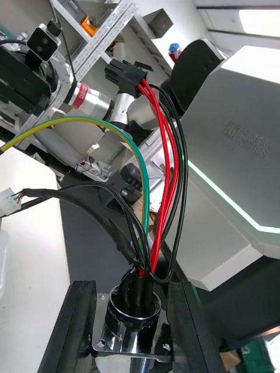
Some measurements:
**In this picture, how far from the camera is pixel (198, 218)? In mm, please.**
270 mm.

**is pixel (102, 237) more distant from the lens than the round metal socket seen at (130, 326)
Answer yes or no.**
Yes.

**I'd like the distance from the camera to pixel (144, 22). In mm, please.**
2262 mm.

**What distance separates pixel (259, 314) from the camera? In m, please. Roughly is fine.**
0.21 m.

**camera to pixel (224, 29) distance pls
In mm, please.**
2898 mm.

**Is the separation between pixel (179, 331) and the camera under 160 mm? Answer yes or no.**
Yes.

